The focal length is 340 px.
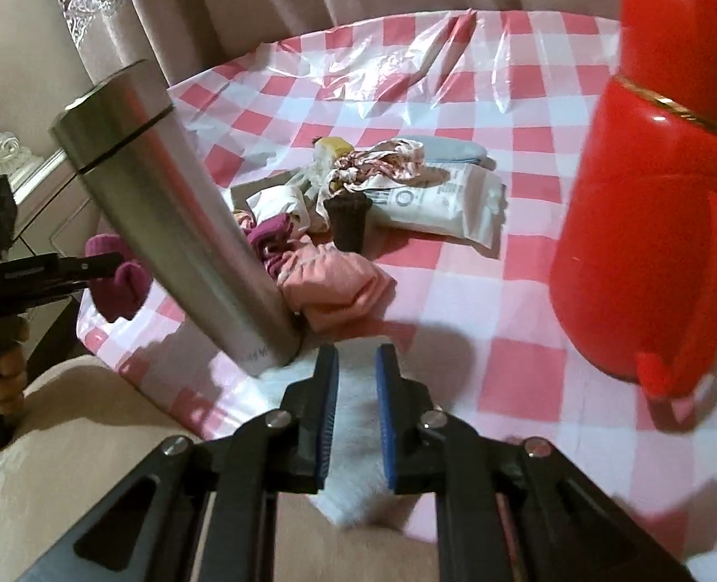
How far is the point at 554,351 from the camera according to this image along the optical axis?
0.199 m

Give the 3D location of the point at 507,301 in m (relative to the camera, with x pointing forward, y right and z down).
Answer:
(0.234, 0.109, 0.009)

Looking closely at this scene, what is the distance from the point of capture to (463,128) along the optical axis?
0.420m

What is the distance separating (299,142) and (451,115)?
23.8cm

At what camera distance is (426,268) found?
0.904 ft

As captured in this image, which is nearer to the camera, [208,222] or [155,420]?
[208,222]

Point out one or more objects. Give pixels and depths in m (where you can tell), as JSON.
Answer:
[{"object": "red thermos jug", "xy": [669, 172]}, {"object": "white packet", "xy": [442, 199], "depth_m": 0.268}, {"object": "beige cushion", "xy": [77, 448]}, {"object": "brown sock", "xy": [348, 216], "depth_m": 0.284}, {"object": "peach cloth", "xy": [337, 282], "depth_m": 0.240}, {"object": "pale blue fluffy sock", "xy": [357, 476], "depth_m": 0.169}]

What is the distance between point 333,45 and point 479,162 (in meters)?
0.369

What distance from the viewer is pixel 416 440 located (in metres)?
0.076

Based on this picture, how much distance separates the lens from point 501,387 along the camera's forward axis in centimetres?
19.6

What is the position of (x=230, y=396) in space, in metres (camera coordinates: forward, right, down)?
(0.242, -0.098, 0.082)

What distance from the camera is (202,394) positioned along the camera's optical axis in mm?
247

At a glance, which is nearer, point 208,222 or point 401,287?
point 208,222

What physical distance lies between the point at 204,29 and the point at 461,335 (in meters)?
0.725

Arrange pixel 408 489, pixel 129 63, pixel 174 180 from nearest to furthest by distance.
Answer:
pixel 408 489
pixel 174 180
pixel 129 63

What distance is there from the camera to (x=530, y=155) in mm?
349

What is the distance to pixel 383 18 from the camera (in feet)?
1.403

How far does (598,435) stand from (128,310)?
0.352 meters
